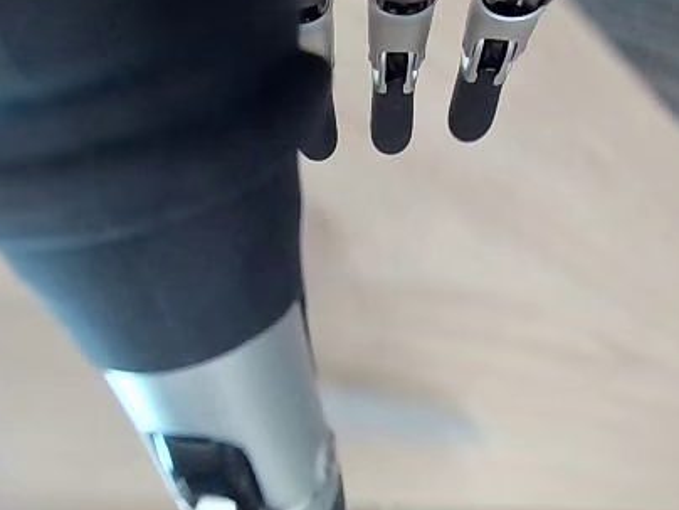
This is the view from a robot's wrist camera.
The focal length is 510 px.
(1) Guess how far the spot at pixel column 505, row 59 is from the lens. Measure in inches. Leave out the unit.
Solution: 5.0
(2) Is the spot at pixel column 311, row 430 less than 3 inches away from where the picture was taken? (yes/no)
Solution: no
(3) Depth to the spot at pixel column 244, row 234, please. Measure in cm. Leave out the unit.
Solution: 6.6
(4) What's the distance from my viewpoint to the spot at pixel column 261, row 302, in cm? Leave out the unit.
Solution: 7.6
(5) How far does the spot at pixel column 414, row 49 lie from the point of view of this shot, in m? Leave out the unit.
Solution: 0.135
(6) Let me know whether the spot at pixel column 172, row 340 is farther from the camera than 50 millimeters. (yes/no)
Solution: yes
